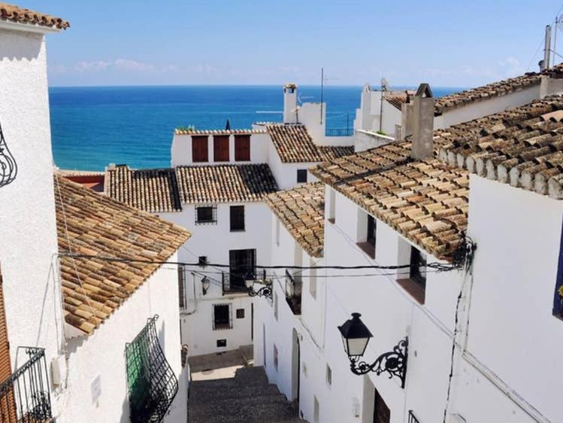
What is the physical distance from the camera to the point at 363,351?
346 inches

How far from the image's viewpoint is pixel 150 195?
28.9 m

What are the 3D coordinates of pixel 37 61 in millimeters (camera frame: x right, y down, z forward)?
(-2985, -1833, 7309)

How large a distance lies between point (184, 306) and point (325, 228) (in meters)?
17.4

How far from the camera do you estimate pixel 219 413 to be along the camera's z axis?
1802 cm

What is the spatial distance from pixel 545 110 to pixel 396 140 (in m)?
7.09

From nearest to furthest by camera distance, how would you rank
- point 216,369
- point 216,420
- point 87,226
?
point 87,226 → point 216,420 → point 216,369

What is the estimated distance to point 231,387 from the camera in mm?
22168

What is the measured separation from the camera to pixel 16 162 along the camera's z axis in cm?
688

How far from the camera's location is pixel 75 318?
8642mm

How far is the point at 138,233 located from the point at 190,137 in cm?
1872

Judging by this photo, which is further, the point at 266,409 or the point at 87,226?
the point at 266,409

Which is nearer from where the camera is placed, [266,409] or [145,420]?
[145,420]

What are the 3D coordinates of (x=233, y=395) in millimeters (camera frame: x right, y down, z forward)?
(-1635, 6243, 20355)

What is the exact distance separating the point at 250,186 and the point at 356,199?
19977 mm

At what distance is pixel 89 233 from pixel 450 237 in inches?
271

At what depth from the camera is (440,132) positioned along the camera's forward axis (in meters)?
13.4

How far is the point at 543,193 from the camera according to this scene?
5179 millimetres

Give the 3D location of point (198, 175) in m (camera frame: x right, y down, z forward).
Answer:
(-4.16, -1.78, 30.03)

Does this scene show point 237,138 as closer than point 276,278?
No

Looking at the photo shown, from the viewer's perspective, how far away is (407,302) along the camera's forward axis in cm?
902

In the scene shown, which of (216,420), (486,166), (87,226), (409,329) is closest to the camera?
(486,166)

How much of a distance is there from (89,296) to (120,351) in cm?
201
